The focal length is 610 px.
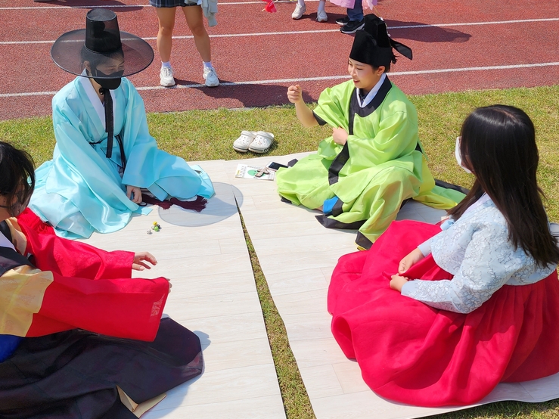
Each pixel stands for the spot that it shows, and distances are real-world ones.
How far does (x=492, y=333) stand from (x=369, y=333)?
581 mm

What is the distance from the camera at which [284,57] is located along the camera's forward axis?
7496 millimetres

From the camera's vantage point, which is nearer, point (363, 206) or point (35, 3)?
point (363, 206)

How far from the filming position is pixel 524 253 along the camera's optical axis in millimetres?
2765

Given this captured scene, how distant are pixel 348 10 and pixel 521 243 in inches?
244

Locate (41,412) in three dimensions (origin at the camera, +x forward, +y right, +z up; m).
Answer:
(2.83, -1.09, -0.93)

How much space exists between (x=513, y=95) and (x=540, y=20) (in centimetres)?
309

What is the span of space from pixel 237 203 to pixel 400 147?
1296 millimetres

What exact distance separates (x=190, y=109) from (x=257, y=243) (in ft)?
7.86

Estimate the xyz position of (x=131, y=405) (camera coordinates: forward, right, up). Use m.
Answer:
(2.98, -0.71, -0.94)

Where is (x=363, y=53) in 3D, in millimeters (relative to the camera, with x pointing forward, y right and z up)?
(3953, 549, 1026)

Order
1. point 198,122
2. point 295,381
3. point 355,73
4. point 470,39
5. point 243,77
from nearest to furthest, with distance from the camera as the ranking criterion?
point 295,381, point 355,73, point 198,122, point 243,77, point 470,39

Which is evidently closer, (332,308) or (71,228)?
(332,308)

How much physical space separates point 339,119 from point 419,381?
82.1 inches

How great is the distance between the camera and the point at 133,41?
4.18 meters

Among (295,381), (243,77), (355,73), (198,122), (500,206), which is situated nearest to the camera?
(500,206)

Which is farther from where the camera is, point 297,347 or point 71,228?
point 71,228

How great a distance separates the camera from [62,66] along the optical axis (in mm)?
3938

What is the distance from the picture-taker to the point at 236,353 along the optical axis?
134 inches

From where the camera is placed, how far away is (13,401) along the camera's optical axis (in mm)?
2751

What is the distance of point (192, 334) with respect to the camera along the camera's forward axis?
11.3ft

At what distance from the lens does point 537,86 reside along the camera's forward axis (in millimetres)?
6858

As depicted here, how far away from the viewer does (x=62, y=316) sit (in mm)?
2701
